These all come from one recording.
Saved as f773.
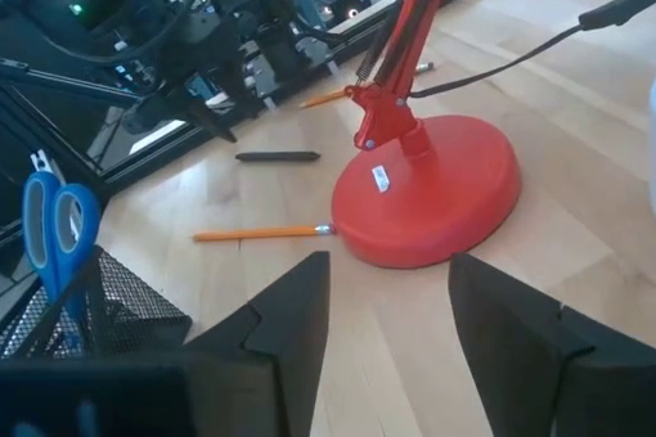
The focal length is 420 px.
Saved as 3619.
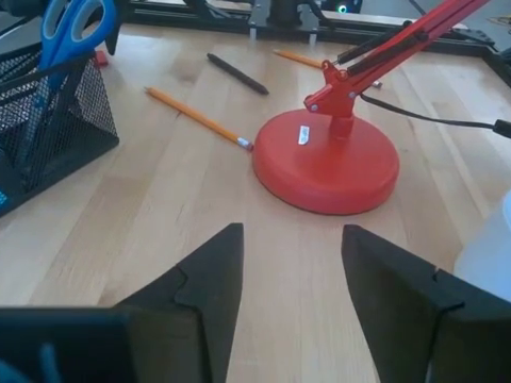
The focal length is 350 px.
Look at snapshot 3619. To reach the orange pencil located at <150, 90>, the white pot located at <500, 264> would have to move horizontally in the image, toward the left.
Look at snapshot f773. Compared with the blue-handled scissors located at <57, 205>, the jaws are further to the right in the image.
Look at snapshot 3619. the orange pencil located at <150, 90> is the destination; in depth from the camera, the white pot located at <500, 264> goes farther
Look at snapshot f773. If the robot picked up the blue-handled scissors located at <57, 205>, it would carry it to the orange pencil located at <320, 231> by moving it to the right in the frame.
